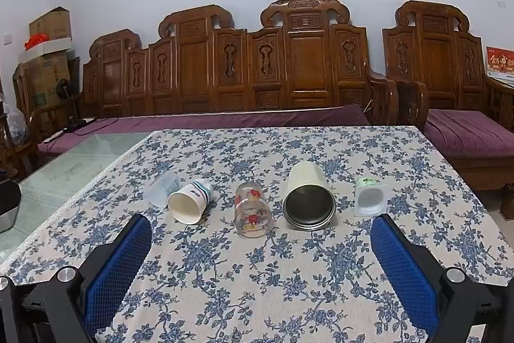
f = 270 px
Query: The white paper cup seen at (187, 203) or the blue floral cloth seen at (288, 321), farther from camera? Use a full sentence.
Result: Of the two, the white paper cup seen at (187, 203) and the blue floral cloth seen at (288, 321), the farther is the white paper cup.
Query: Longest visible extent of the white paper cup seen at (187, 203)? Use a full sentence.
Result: Taking its longest dimension, the white paper cup seen at (187, 203) measures about 9.5 centimetres.
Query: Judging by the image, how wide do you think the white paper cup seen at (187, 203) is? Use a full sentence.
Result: To grasp the white paper cup seen at (187, 203), the gripper must open about 6.3 centimetres.
